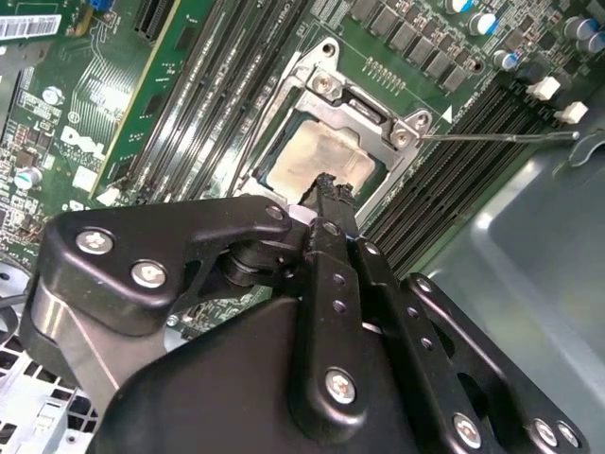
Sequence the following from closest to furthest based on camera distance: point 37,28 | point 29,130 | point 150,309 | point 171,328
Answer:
point 150,309
point 37,28
point 29,130
point 171,328

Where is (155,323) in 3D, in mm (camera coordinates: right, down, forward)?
(-27, 18, 68)

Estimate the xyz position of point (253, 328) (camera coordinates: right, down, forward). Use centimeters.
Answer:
(-0.9, 2.0, 7.4)

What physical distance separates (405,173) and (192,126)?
0.349ft

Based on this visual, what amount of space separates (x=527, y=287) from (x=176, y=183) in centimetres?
17.2

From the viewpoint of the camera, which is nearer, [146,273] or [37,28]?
[146,273]

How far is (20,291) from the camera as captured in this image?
9.36 inches

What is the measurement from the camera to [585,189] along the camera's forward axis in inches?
6.53

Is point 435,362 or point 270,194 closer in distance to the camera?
point 435,362

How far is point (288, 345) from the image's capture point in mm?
74

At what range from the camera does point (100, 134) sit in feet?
0.577

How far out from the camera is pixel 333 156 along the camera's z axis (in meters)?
0.180

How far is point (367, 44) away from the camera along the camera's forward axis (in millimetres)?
162

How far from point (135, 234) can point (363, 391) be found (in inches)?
2.09

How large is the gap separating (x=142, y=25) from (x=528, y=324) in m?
0.200

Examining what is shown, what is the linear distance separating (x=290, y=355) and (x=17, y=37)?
4.83 inches

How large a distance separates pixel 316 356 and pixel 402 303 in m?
0.039

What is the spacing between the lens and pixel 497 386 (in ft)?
0.301

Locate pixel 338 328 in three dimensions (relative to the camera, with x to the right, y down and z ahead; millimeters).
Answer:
(8, 21, 75)

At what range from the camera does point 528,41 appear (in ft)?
0.541

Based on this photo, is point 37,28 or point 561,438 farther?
point 37,28

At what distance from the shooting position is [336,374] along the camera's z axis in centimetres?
6.4

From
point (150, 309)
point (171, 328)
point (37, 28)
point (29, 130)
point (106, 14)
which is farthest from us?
point (171, 328)
